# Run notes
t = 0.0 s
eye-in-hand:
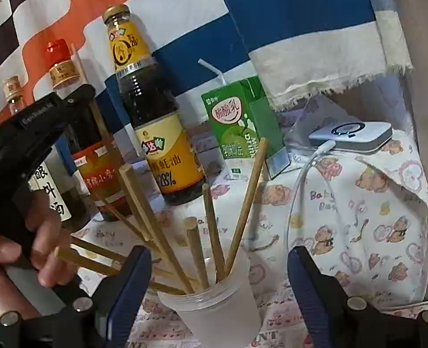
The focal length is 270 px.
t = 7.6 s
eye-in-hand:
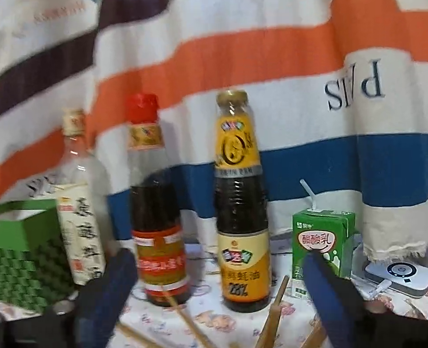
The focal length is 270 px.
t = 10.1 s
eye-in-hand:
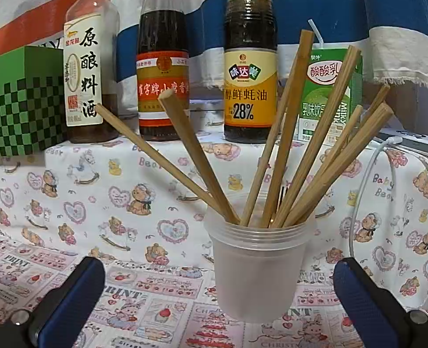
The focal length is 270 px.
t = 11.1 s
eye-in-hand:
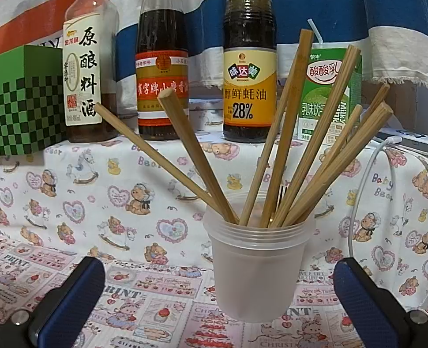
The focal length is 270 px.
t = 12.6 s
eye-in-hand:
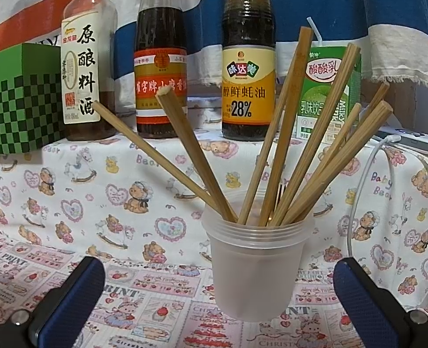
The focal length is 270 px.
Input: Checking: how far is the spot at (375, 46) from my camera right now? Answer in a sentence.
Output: The spot at (375, 46) is at a depth of 20.2 centimetres.
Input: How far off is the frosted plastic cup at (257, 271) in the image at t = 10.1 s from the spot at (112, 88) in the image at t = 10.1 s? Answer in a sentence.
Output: A straight line from the spot at (112, 88) in the image at t = 10.1 s to the frosted plastic cup at (257, 271) in the image at t = 10.1 s would be 27.6 centimetres long.
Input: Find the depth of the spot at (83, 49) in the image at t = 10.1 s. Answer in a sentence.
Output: From the look of it, the spot at (83, 49) in the image at t = 10.1 s is 27.7 centimetres from the camera.
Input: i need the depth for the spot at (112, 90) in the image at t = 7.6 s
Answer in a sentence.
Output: The spot at (112, 90) in the image at t = 7.6 s is at a depth of 31.1 centimetres.
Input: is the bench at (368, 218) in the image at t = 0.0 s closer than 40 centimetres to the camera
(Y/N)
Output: Y
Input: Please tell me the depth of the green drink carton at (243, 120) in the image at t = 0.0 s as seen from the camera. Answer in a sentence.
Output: Looking through the camera, the green drink carton at (243, 120) in the image at t = 0.0 s is about 27.1 centimetres away.
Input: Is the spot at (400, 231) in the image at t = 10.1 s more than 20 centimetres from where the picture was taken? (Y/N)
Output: Y
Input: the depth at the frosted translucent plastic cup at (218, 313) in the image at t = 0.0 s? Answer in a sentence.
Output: Measured from the camera, the frosted translucent plastic cup at (218, 313) in the image at t = 0.0 s is 22.3 centimetres away.
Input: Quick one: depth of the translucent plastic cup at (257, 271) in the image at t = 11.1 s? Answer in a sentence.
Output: Relative to the camera, the translucent plastic cup at (257, 271) in the image at t = 11.1 s sits at a depth of 19.7 centimetres.
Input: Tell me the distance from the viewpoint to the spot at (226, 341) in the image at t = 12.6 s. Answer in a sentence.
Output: The distance between the lens and the spot at (226, 341) in the image at t = 12.6 s is 19.7 centimetres.
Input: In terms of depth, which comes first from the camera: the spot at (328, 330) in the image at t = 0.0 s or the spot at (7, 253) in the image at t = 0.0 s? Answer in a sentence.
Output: The nearer to the camera, of the spot at (328, 330) in the image at t = 0.0 s and the spot at (7, 253) in the image at t = 0.0 s, is the spot at (328, 330) in the image at t = 0.0 s.
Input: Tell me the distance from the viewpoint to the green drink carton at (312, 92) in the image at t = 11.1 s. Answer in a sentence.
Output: The green drink carton at (312, 92) in the image at t = 11.1 s has a depth from the camera of 27.5 centimetres.
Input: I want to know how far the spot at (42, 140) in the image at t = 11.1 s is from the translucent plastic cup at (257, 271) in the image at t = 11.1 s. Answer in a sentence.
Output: The Euclidean distance from the spot at (42, 140) in the image at t = 11.1 s to the translucent plastic cup at (257, 271) in the image at t = 11.1 s measures 28.8 centimetres.
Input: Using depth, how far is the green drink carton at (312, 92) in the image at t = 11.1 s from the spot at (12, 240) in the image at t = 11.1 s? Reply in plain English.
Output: Straight-line distance, the green drink carton at (312, 92) in the image at t = 11.1 s to the spot at (12, 240) in the image at t = 11.1 s: 47.6 centimetres.
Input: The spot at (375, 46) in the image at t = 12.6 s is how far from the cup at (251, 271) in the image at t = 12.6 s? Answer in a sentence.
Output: The estimated distance from the spot at (375, 46) in the image at t = 12.6 s to the cup at (251, 271) in the image at t = 12.6 s is 23.2 centimetres.
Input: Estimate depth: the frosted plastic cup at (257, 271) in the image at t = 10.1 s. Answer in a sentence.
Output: The distance from the camera to the frosted plastic cup at (257, 271) in the image at t = 10.1 s is 19.8 centimetres.
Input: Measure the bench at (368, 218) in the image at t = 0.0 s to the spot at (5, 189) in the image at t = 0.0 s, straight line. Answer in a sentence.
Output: The Euclidean distance from the bench at (368, 218) in the image at t = 0.0 s to the spot at (5, 189) in the image at t = 0.0 s measures 34.5 centimetres.
